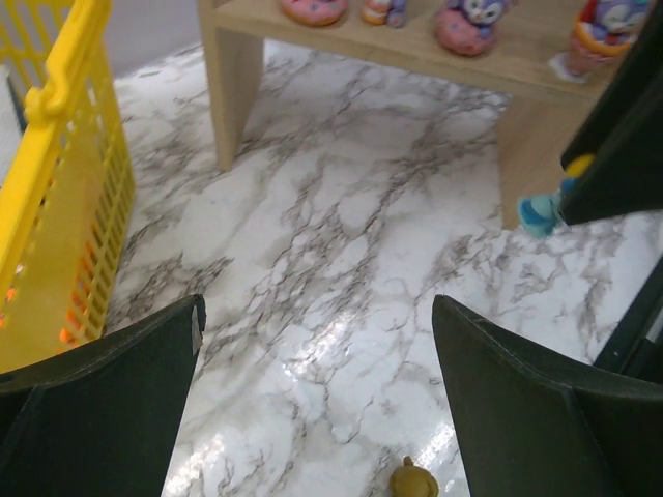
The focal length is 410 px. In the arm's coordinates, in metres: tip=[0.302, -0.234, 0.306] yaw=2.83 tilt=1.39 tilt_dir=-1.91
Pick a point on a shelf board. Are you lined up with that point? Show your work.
Shelf board: at (535, 30)
Where the gripper would land if lowered straight down: (285, 416)
Error right in the image ≈ 0.220 m
Error up in the image ≈ 0.332 m
Image right, in the arm's axes = (cos(yaw), sin(yaw)) = (cos(2.83), sin(2.83)) = (-0.952, 0.307)
Image up, in the arm's axes = (-sin(yaw), cos(yaw)) = (-0.307, -0.952)
Move = error right × image right + error up × image up = 0.220 × (-0.952, 0.307) + 0.332 × (-0.307, -0.952) = (-0.311, -0.249) m
Target = tip + move = (0.302, -0.234) + (-0.311, -0.249) = (-0.009, -0.483) m
Distance to move = √((-0.311)² + (-0.249)²) = 0.398 m
Lined up (within 0.02 m)? 0.398 ≥ 0.02, so no
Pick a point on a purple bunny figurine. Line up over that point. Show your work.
Purple bunny figurine: at (482, 20)
Where the gripper would land if lowered straight down: (285, 416)
Error right in the image ≈ 0.135 m
Error up in the image ≈ 0.272 m
Image right, in the arm's axes = (cos(yaw), sin(yaw)) = (cos(2.83), sin(2.83)) = (-0.952, 0.307)
Image up, in the arm's axes = (-sin(yaw), cos(yaw)) = (-0.307, -0.952)
Move = error right × image right + error up × image up = 0.135 × (-0.952, 0.307) + 0.272 × (-0.307, -0.952) = (-0.212, -0.217) m
Target = tip + move = (0.302, -0.234) + (-0.212, -0.217) = (0.090, -0.451) m
Distance to move = √((-0.212)² + (-0.217)²) = 0.303 m
Lined up before moving (within 0.02 m)? 0.303 ≥ 0.02, so no
